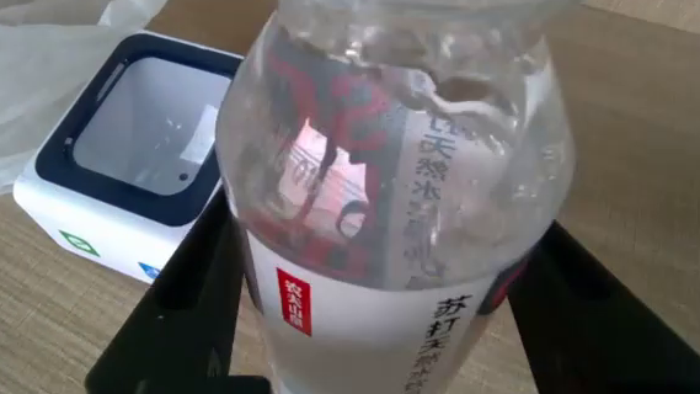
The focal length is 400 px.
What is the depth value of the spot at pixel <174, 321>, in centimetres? 7.5 cm.
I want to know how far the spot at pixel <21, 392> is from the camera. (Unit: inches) 6.8 in.
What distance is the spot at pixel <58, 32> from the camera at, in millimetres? 170 mm.
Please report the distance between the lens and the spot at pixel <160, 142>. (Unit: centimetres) 18.2 cm.
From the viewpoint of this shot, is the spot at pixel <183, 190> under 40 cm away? Yep.
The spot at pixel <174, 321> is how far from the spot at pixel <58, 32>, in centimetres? 16.6 cm.
